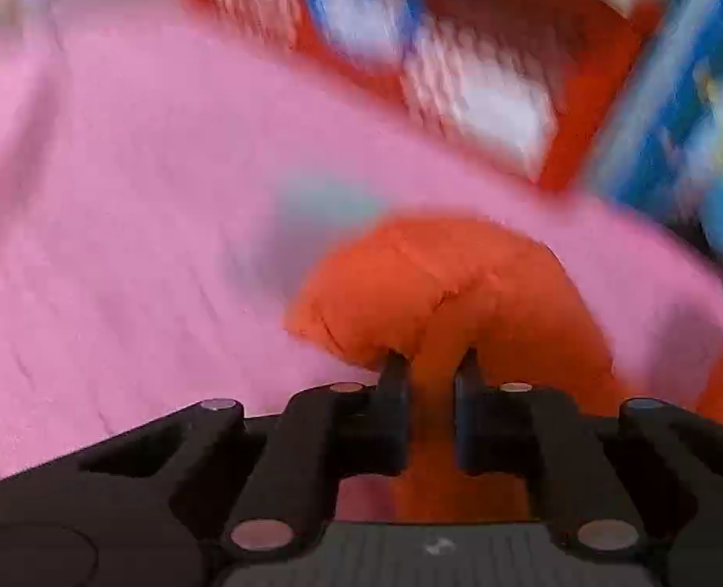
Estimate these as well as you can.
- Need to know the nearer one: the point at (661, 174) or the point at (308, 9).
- the point at (661, 174)
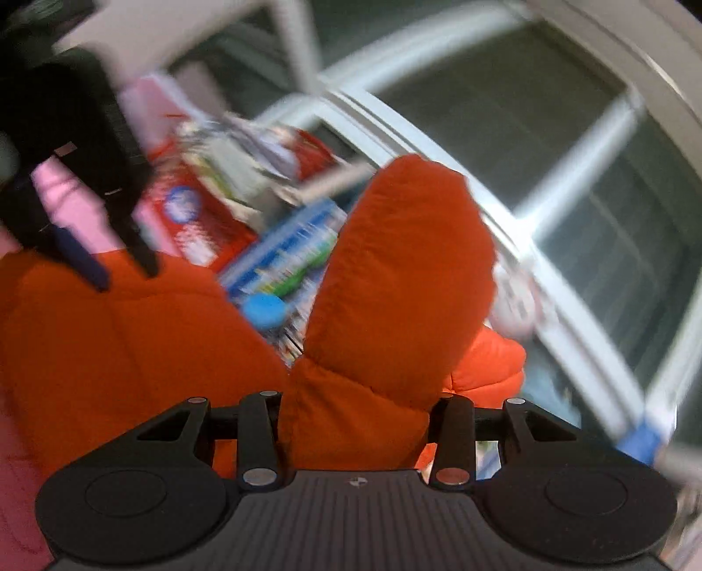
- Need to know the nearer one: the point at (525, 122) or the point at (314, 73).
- the point at (314, 73)
